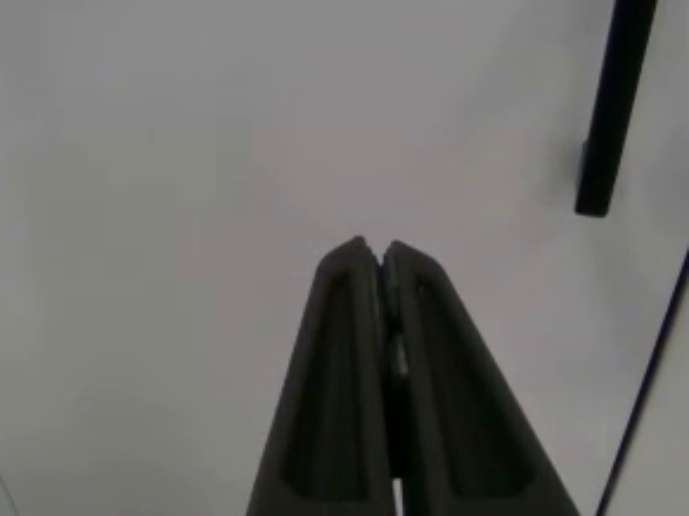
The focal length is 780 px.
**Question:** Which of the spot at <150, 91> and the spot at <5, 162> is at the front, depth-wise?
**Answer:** the spot at <150, 91>

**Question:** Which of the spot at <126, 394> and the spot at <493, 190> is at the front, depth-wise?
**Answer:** the spot at <493, 190>

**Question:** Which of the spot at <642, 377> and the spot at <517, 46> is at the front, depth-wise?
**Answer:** the spot at <517, 46>

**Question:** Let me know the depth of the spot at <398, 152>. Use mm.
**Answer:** about 257 mm

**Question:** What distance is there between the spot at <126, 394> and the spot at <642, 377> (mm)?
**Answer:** about 243 mm

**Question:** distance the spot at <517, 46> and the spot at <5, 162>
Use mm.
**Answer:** about 210 mm

